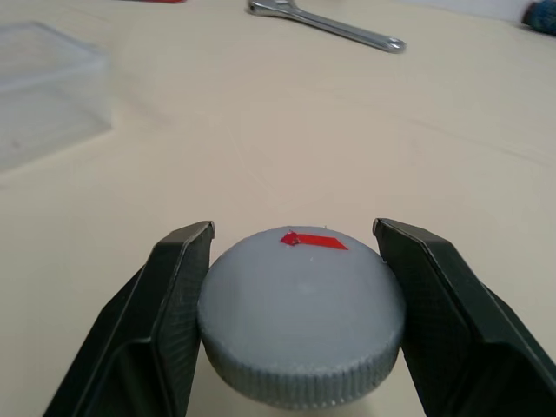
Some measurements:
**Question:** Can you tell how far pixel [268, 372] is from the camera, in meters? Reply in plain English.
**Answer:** The camera sees pixel [268, 372] at a depth of 0.062m.

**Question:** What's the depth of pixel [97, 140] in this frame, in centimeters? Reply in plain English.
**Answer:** The depth of pixel [97, 140] is 22.9cm.

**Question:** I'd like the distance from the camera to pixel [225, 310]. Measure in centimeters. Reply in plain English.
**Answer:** From the lens, pixel [225, 310] is about 7.3cm away.

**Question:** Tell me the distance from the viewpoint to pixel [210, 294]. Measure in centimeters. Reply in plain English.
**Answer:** The distance between the lens and pixel [210, 294] is 7.8cm.

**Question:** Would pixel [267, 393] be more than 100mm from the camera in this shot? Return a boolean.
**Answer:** False

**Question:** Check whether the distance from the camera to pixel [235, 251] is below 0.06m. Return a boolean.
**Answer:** False

